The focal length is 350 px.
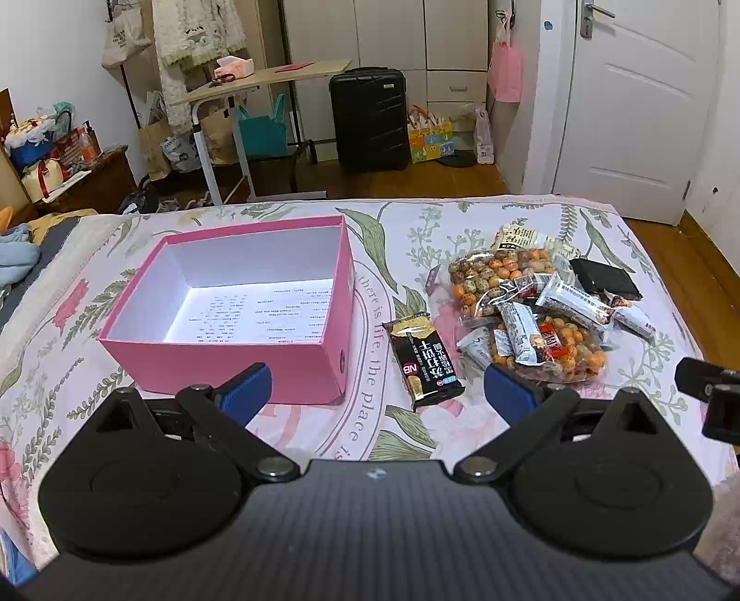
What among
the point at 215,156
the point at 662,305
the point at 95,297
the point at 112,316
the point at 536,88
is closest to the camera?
the point at 112,316

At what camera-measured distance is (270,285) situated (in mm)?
504

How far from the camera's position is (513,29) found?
1.12 m

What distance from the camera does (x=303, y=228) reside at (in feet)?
1.45

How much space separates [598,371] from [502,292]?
14.9 cm

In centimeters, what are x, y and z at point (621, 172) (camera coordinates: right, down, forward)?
(112.3, -51.2, 120.6)

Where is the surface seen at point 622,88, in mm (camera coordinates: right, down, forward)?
(1011, -801, 951)

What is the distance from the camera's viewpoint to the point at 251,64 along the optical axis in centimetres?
102.7

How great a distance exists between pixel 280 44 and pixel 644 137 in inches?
73.68

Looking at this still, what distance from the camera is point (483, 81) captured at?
1594 millimetres

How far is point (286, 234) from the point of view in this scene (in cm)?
44.9

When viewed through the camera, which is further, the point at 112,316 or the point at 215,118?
the point at 215,118

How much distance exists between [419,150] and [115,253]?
1560 millimetres

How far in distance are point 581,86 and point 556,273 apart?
114.2 centimetres

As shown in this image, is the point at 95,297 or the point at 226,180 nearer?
the point at 95,297

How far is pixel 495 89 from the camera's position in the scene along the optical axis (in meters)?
1.35

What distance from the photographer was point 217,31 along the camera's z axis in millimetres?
1211

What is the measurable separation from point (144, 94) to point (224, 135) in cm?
71.8

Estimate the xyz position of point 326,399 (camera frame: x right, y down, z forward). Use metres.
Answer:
(-0.049, 0.119, 0.346)

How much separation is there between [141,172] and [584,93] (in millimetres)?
2311

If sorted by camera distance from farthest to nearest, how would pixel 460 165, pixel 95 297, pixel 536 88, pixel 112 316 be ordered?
pixel 460 165 → pixel 536 88 → pixel 95 297 → pixel 112 316

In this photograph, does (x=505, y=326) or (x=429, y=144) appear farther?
(x=429, y=144)

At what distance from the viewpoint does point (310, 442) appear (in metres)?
0.32
